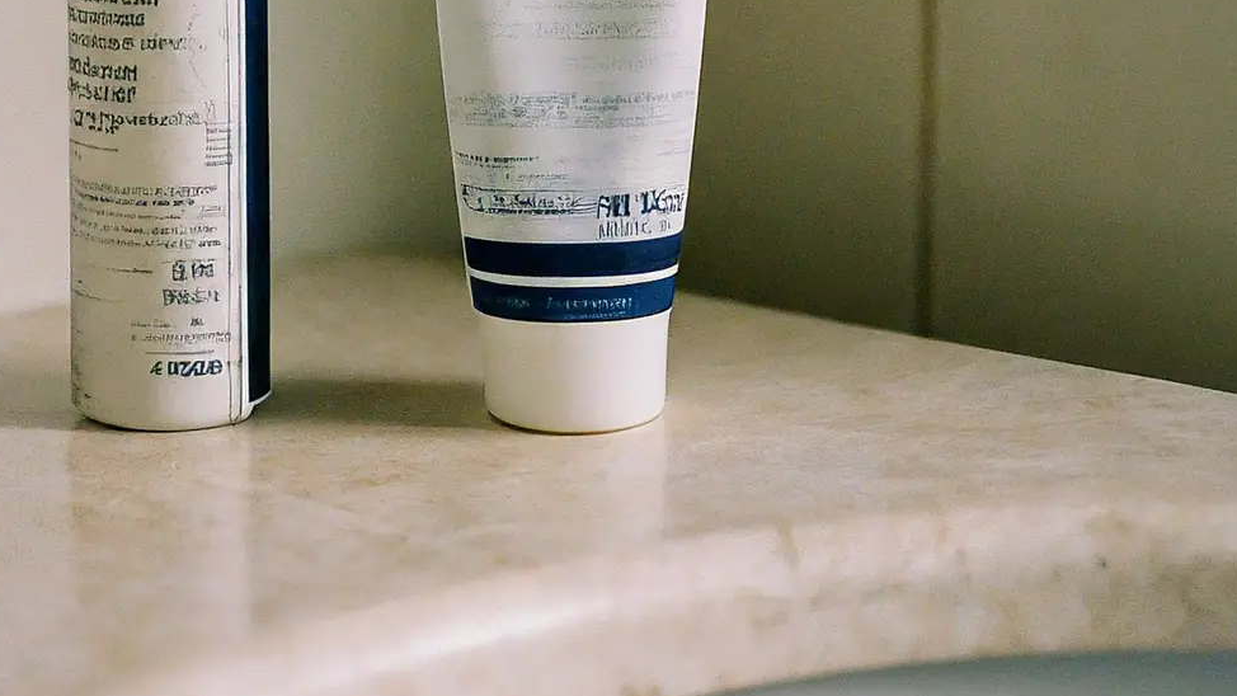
Depth estimate for the white plastic bottle, please. Answer in centimeters.
68.8 cm
Can you estimate how long the white tube cap at (575, 374) is in centimeters?
3.8 cm
How far is the white squeeze tube at (573, 43) from me, looking through this camera in centimeters?
68.8 cm
